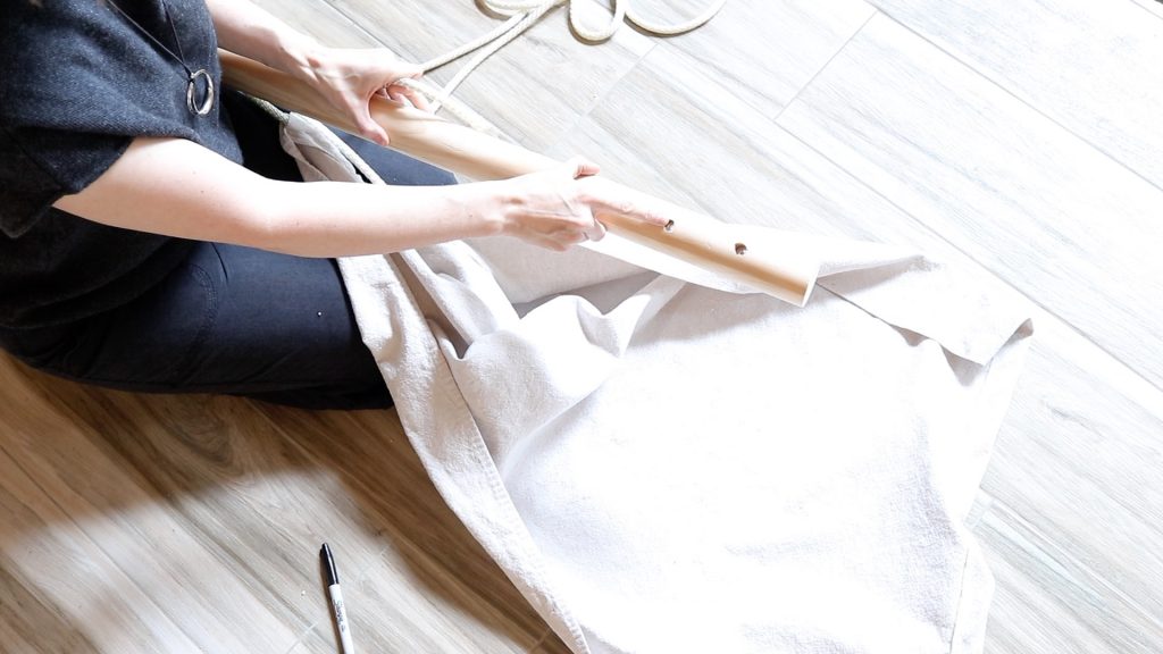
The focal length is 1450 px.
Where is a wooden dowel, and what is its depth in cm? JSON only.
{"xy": [517, 161], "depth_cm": 140.7}
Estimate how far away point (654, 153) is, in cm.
172.9
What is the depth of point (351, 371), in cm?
152.8
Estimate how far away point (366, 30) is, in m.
1.774
